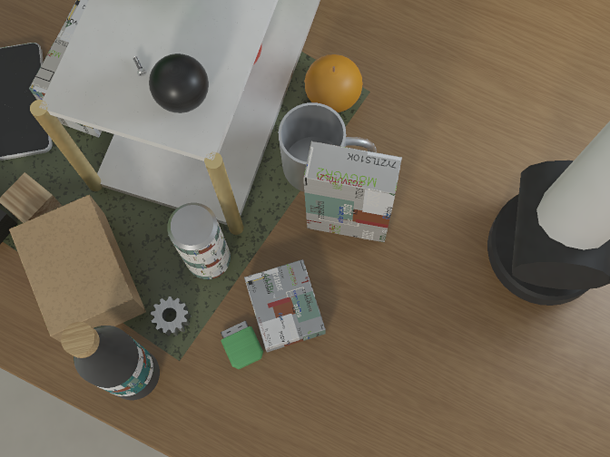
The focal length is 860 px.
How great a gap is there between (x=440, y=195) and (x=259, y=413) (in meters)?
0.341

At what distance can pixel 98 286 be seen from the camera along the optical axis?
3.124 feet

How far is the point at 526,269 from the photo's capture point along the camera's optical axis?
91.8 cm

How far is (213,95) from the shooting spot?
2.810ft

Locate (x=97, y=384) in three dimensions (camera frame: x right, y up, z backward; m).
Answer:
(-0.204, -0.153, -0.853)

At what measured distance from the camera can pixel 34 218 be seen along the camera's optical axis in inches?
38.49

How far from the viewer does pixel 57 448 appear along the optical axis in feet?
5.380

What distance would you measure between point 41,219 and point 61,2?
0.336 meters

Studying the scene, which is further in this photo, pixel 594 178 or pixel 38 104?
pixel 38 104

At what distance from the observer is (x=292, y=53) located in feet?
3.615

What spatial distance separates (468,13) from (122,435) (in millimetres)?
1023

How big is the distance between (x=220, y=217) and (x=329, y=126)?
0.172 meters

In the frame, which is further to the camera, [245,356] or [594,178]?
[245,356]

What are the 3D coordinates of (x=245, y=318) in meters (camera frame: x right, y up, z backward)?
(-0.070, -0.106, -1.010)

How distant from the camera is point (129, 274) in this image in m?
1.020

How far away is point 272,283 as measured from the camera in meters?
0.993
